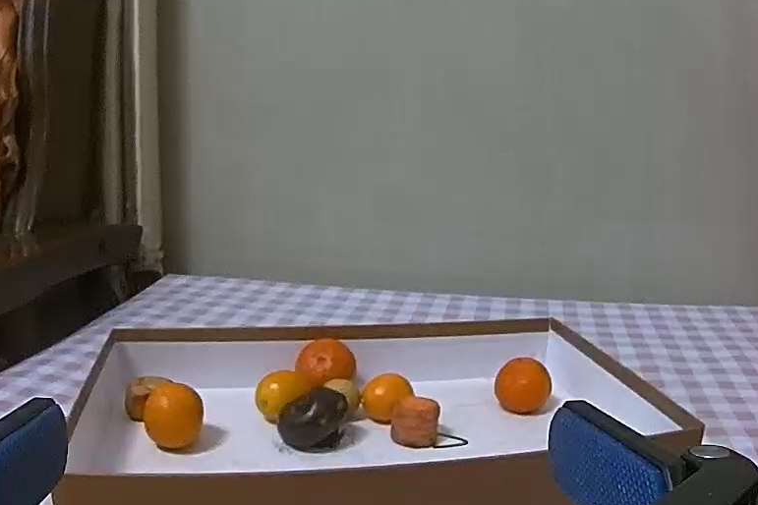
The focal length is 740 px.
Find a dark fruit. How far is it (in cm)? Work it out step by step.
Pixel: (313, 420)
Edges: (278, 419), (345, 419)
Apparent size = 345 - 278 = 67 px
Real size ~ 3.9 cm
Distance from the camera = focal length * real size / apparent size = 740 * 3.9 / 67 = 43.1 cm
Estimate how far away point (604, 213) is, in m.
0.755
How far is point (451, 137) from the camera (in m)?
0.793
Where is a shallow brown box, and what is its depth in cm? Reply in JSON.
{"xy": [231, 496], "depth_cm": 30.3}
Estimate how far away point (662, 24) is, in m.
0.705
